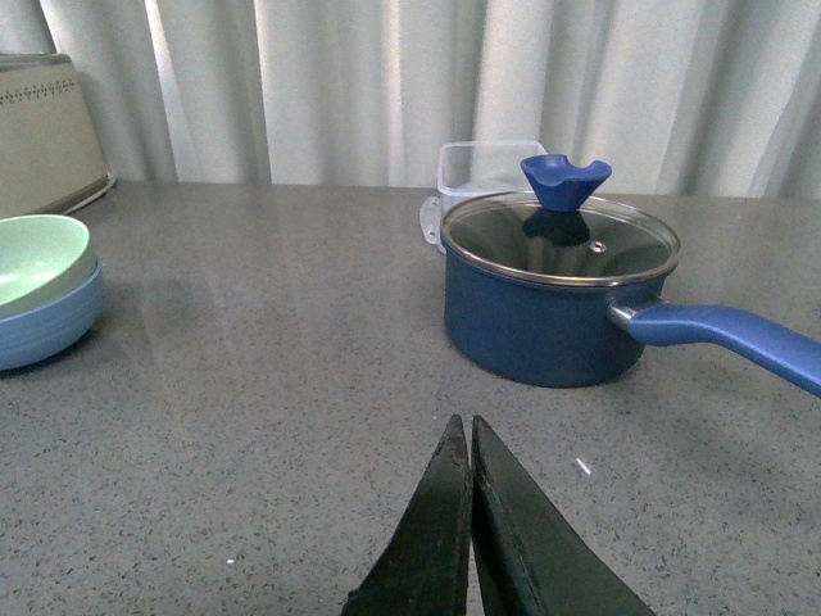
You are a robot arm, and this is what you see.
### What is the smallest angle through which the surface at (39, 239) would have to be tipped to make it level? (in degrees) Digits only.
82

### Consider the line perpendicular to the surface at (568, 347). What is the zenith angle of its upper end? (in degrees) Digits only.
86

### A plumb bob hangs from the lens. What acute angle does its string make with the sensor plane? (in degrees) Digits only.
30

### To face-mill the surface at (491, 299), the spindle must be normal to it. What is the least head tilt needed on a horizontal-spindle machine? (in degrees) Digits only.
4

